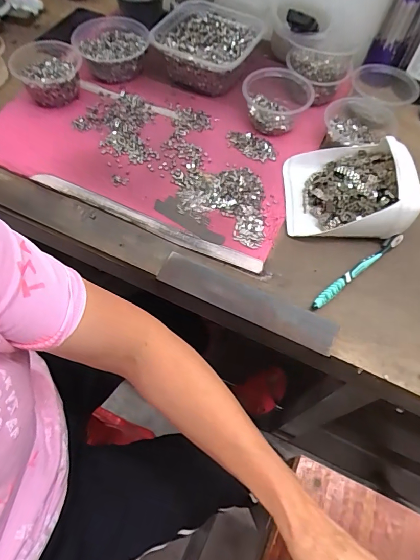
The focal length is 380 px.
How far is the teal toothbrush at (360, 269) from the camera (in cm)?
53.1
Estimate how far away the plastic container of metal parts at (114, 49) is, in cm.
69.2
